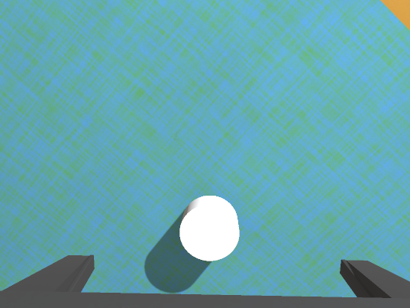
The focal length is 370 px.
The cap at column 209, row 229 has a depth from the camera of 18.9 centimeters.
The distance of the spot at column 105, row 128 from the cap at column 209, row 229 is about 7.6 centimeters.
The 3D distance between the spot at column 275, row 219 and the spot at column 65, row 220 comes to 11.7 centimeters.
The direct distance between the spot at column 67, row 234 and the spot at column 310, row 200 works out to 13.7 centimeters.
